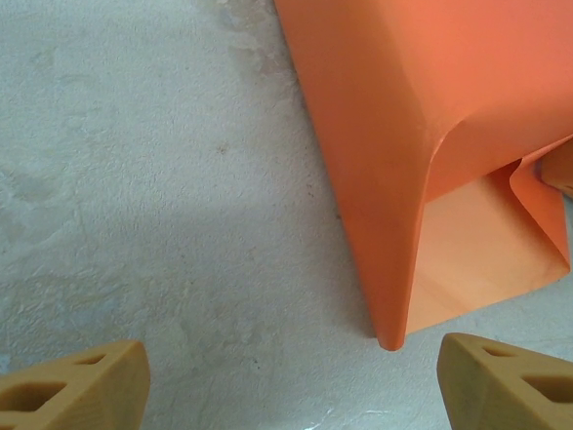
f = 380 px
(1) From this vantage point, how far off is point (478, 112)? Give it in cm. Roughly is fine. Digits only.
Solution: 11
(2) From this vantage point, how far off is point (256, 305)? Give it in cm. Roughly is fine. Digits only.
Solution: 15
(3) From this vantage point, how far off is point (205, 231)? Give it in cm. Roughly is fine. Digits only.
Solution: 15
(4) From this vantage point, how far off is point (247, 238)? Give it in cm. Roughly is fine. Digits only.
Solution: 16
